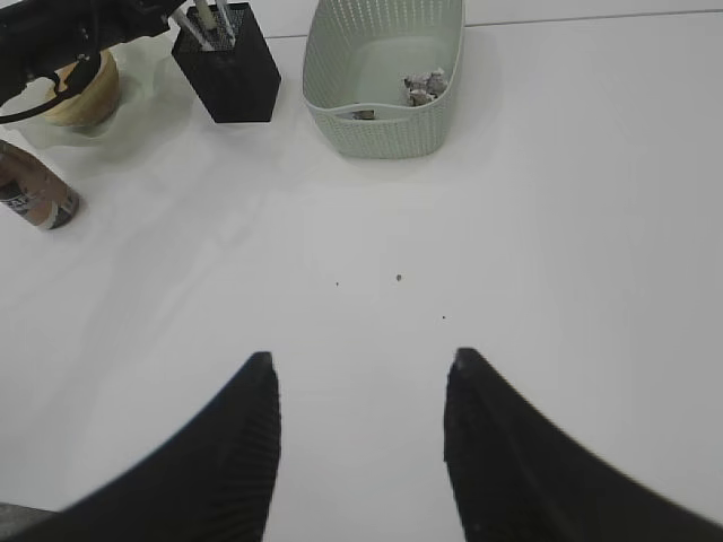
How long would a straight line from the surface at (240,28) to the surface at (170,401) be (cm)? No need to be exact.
Approximately 38 centimetres.
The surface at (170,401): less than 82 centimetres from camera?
Yes.
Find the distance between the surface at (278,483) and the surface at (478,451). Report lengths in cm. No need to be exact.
Approximately 42 centimetres.
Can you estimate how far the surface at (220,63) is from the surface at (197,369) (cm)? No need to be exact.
Approximately 31 centimetres.
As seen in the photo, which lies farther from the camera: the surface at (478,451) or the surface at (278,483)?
The surface at (278,483).
